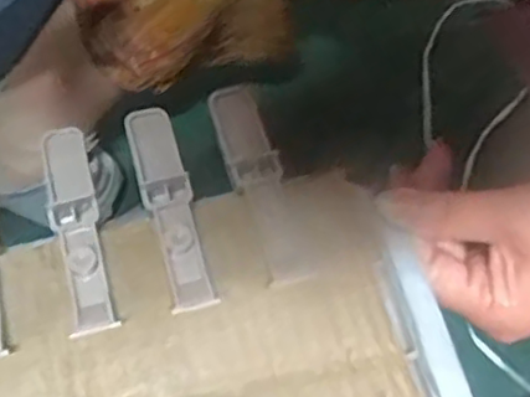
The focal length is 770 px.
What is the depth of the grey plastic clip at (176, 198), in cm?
33.6
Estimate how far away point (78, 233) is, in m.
0.325
